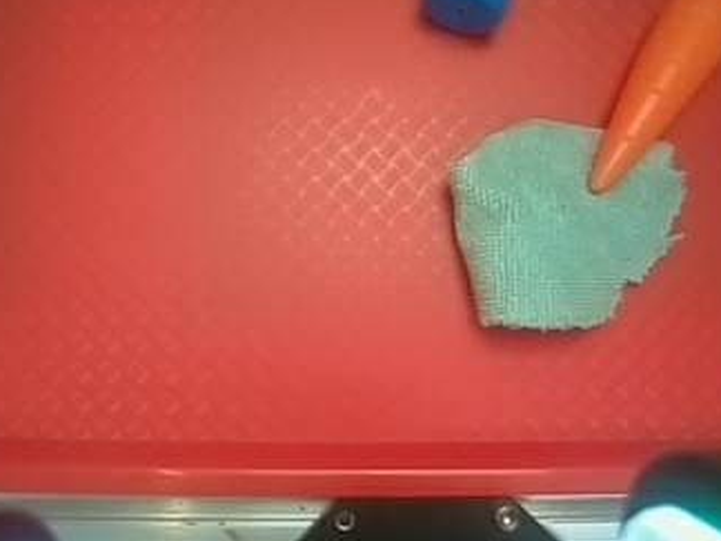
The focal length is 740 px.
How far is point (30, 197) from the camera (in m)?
0.298
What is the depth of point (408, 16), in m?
0.302
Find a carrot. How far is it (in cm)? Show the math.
Pixel: (690, 38)
Edges: (648, 41), (704, 80)
Apparent size = sqrt((704 - 648)^2 + (80 - 41)^2) = 68 px
Real size: about 2.8 cm
Depth = focal length * real size / apparent size = 740 * 2.8 / 68 = 30.5 cm
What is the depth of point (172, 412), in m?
0.292
